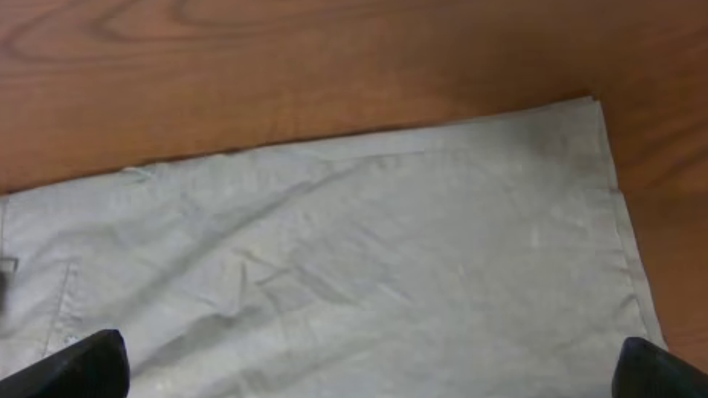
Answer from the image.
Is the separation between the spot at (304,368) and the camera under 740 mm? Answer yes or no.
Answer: yes
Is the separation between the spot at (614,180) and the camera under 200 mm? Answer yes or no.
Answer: no
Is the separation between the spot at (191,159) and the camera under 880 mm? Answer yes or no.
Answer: yes
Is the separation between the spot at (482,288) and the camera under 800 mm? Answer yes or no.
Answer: yes
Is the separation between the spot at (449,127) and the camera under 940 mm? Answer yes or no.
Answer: yes
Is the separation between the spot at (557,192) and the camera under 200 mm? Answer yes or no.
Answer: no
